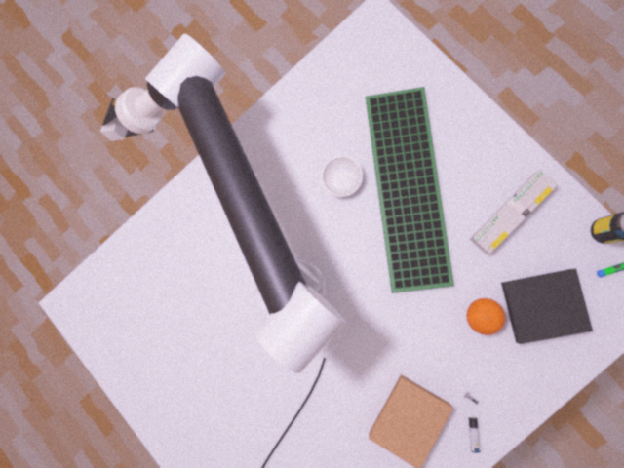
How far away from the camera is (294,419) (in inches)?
39.94

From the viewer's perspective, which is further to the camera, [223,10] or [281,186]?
[223,10]

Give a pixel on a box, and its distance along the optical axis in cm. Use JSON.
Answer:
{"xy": [409, 421], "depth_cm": 94.7}

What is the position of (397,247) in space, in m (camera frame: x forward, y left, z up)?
(1.009, -0.179, -0.028)

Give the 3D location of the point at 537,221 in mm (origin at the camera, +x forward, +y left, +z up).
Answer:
(992, -466, 25)

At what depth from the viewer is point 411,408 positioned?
94.9 cm

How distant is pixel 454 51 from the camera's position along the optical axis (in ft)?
6.178

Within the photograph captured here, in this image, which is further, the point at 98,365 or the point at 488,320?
the point at 98,365

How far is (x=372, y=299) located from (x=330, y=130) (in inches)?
15.19

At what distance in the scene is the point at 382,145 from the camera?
40.74 inches

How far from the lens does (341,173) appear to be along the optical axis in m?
1.054

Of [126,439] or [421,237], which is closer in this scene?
[421,237]

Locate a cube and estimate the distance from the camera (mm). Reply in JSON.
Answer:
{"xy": [114, 130], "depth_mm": 978}

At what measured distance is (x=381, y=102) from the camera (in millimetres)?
1044

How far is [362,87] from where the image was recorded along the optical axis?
3.514ft

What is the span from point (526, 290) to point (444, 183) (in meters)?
0.272

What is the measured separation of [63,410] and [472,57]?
2165mm

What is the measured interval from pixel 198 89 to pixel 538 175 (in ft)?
2.213

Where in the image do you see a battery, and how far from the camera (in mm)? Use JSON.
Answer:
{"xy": [474, 435], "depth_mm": 951}

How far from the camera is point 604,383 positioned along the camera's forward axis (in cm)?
169.4
